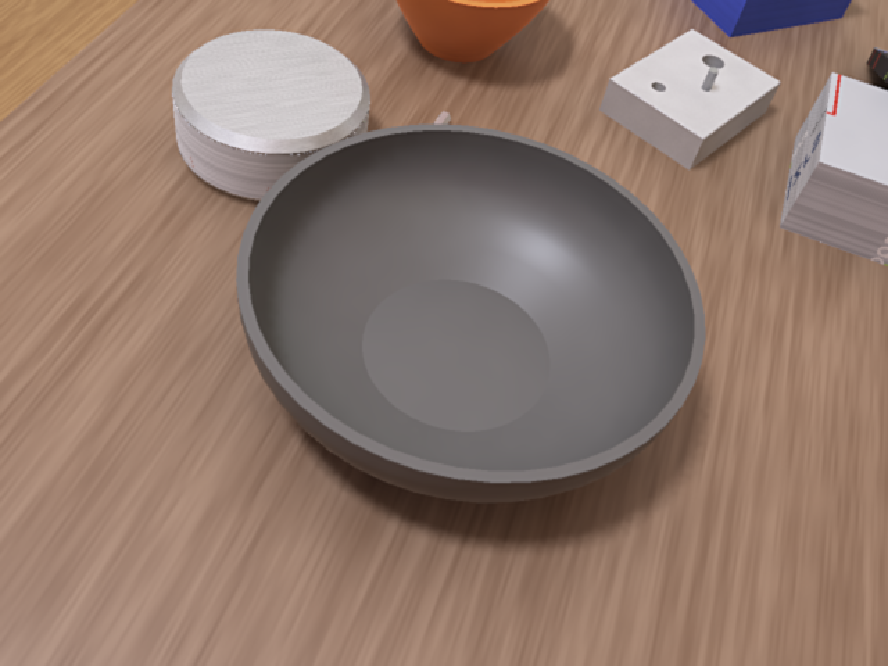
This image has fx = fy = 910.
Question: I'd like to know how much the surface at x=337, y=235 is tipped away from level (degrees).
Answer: 39°

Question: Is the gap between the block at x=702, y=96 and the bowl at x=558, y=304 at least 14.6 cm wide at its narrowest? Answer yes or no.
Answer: No

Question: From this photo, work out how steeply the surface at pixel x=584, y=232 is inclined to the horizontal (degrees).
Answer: 53°

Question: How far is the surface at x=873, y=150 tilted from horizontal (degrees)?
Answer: 0°

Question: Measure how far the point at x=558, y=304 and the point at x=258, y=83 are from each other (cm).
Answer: 16.0 cm

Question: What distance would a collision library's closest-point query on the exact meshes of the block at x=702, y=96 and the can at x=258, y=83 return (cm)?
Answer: 12.9 cm

